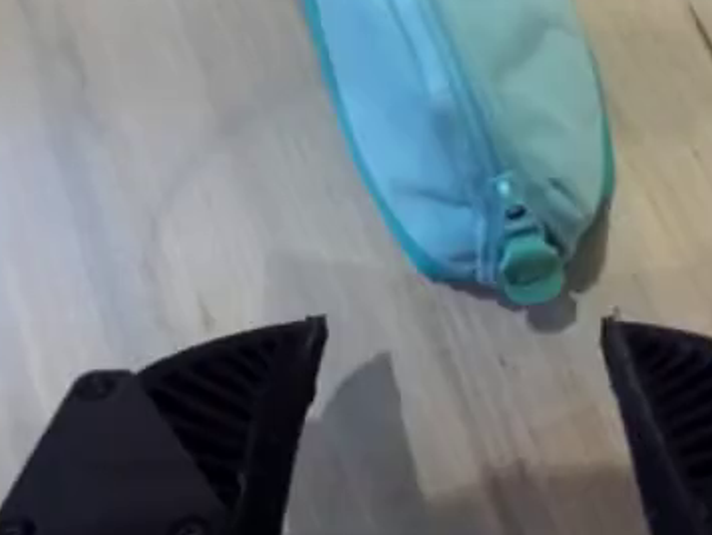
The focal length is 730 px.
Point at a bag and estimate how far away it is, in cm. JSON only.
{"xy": [441, 18], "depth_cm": 18.7}
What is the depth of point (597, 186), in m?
0.223
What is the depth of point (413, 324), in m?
0.263
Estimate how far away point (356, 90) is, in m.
0.220
